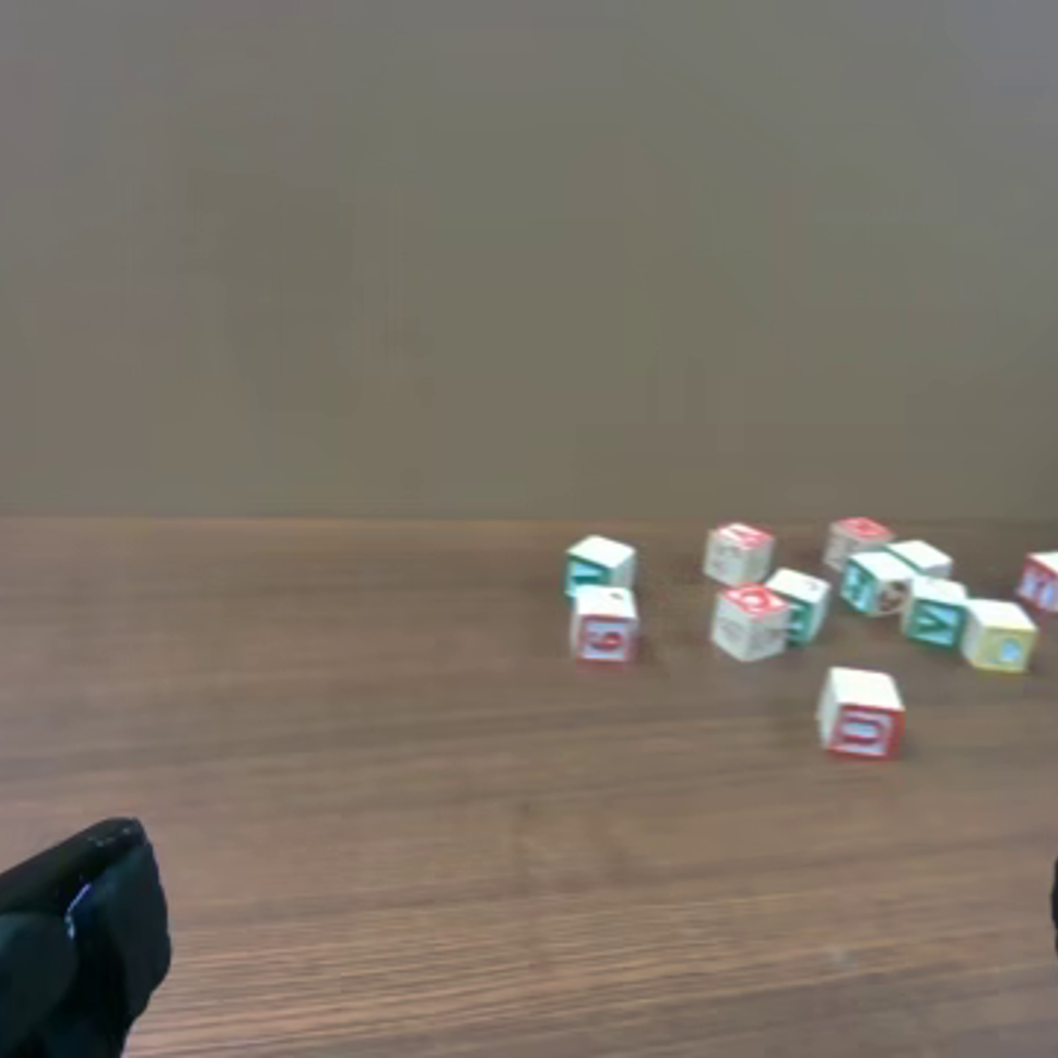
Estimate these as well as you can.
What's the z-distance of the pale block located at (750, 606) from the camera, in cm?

51.8

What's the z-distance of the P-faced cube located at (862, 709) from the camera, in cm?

44.2

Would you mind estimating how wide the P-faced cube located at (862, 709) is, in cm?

3.9

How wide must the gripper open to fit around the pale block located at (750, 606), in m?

0.042

